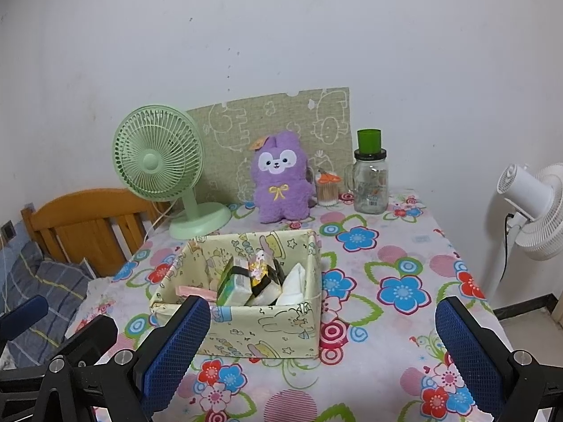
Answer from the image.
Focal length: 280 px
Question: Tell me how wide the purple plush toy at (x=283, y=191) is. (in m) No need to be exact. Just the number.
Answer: 0.13

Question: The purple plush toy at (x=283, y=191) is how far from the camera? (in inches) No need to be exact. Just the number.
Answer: 24

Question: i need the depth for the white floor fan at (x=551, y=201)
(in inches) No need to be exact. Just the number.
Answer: 21

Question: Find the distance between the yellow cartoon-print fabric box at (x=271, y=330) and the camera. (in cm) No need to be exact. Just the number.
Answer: 28

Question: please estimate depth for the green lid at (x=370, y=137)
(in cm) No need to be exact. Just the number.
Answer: 55

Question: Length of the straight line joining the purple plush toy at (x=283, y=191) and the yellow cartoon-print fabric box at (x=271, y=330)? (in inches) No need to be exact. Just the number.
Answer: 15

